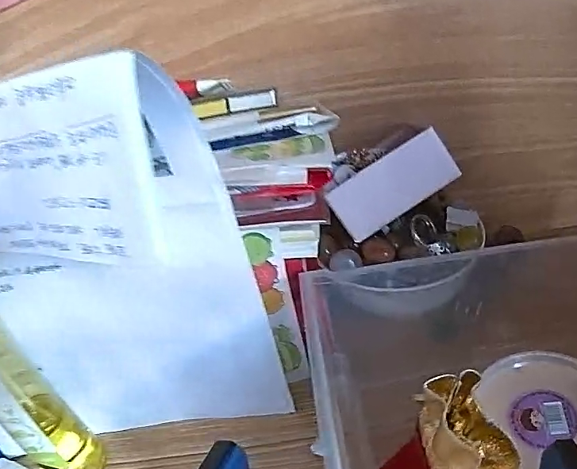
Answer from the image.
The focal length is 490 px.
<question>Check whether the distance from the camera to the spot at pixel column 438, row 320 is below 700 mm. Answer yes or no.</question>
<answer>yes</answer>
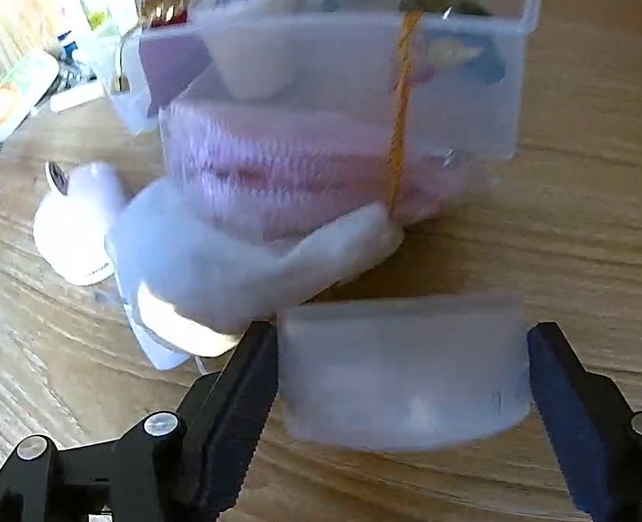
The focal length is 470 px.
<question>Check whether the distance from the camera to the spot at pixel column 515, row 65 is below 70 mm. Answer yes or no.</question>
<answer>no</answer>
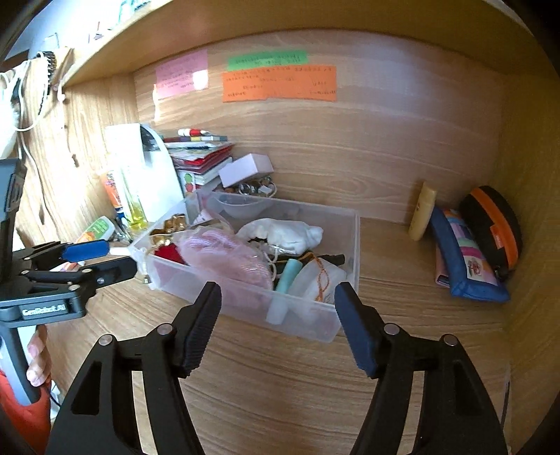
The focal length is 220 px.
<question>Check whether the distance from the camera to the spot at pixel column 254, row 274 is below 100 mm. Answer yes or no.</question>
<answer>no</answer>
